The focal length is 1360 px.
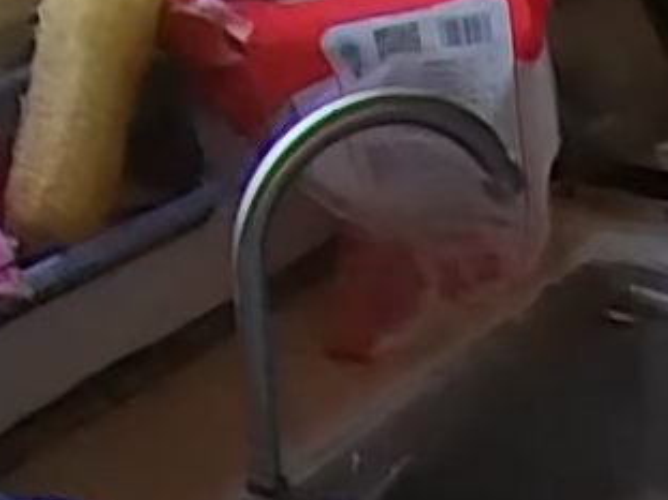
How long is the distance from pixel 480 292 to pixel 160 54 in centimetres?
34.4

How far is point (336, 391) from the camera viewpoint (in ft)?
3.067

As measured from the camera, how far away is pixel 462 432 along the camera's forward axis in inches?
37.43

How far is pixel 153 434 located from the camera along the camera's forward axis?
0.923 m

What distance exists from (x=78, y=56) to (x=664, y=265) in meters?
0.501

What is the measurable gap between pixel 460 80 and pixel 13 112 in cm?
28.8

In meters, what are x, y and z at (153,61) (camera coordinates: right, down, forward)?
(-0.104, -0.108, 0.786)

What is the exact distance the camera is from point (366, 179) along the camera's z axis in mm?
912

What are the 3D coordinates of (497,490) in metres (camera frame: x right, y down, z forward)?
(0.123, 0.181, 1.022)

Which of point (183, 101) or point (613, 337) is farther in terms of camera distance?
point (613, 337)

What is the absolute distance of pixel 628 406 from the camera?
101.6 centimetres

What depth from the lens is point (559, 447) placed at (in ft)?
3.354

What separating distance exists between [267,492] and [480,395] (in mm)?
258

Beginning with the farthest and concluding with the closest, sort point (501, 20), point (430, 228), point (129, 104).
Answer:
point (430, 228), point (501, 20), point (129, 104)

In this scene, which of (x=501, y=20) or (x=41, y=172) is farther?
(x=501, y=20)

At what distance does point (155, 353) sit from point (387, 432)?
0.559ft

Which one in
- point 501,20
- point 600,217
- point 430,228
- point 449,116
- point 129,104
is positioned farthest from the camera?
point 600,217

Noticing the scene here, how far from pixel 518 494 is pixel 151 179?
388mm

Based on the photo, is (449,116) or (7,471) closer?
(449,116)

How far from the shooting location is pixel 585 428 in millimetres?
1017

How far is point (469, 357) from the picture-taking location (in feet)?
3.116

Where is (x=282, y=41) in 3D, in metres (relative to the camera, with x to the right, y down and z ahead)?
(-0.031, -0.124, 0.822)

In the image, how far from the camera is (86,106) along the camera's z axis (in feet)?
2.396
